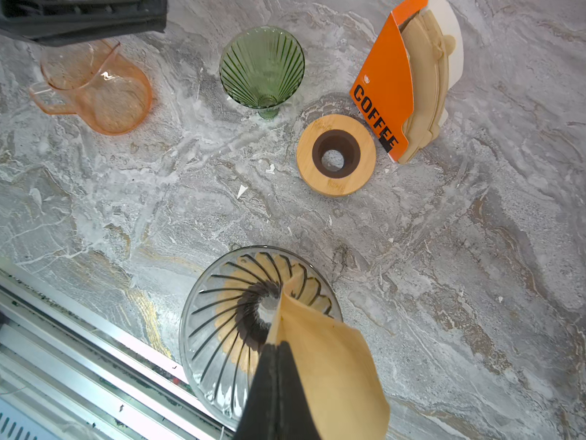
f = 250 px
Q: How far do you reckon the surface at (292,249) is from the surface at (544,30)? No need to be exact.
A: 18 inches
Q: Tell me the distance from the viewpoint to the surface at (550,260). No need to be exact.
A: 13 inches
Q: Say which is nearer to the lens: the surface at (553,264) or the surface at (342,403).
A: the surface at (342,403)
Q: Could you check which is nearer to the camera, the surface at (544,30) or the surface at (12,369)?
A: the surface at (12,369)
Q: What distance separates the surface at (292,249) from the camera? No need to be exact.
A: 13 inches
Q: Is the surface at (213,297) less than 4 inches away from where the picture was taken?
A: no
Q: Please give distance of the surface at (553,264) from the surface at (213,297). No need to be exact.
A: 16 inches
